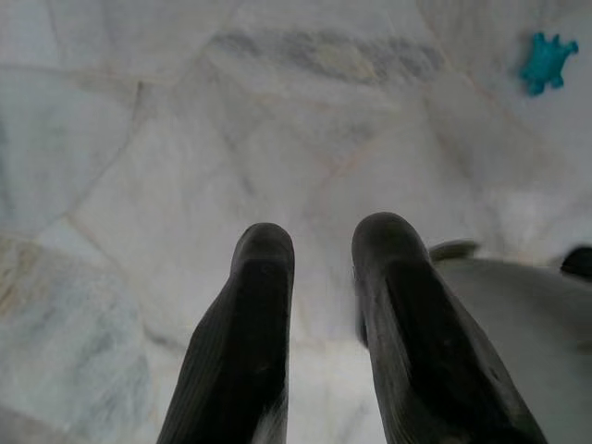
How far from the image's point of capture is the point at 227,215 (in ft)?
2.094

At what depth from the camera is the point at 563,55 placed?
0.559m

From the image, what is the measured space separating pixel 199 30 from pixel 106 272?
447 mm

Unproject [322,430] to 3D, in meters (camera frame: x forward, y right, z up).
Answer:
(0.640, 0.037, -0.354)

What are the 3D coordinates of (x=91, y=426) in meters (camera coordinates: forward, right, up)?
(0.680, -0.382, -0.371)

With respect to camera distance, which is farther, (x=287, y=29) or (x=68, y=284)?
(x=68, y=284)

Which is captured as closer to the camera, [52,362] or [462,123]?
[462,123]

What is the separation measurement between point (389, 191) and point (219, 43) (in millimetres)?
376

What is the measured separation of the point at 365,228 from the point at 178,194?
593 mm

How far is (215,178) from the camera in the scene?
0.638 metres

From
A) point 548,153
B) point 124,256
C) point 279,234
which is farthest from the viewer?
point 124,256

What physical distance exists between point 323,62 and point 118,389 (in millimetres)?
671

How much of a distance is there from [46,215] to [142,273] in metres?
0.208

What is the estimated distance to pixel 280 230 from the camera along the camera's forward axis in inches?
3.78

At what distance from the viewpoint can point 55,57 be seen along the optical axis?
66.2 centimetres

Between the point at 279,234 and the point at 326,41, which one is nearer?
the point at 279,234

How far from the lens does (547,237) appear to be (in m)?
0.596

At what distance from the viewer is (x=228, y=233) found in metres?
0.640

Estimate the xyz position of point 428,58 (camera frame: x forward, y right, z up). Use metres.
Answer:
(0.596, 0.203, 0.261)

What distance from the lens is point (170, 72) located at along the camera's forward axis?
2.091 ft

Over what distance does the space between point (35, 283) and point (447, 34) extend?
0.826 meters

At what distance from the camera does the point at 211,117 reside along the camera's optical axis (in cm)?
63.3

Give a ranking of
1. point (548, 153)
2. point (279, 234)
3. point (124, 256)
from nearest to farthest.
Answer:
point (279, 234), point (548, 153), point (124, 256)
